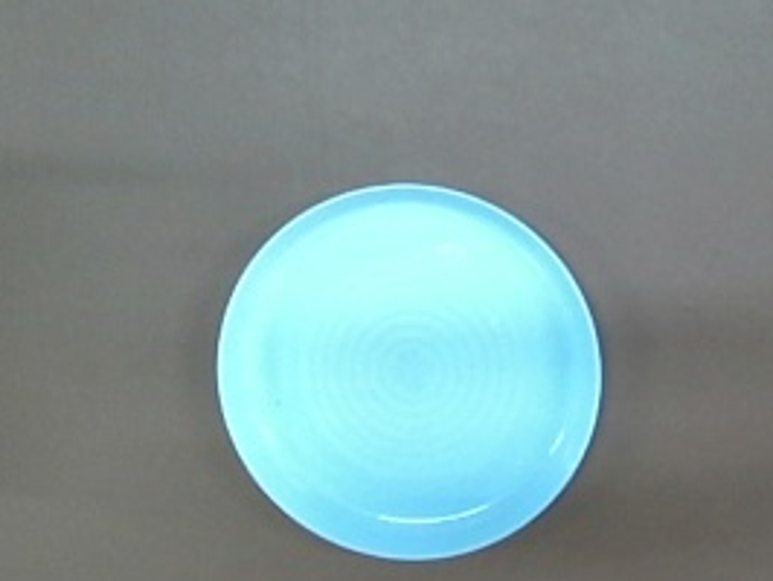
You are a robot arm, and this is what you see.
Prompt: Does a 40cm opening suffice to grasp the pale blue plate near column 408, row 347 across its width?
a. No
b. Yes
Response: b.

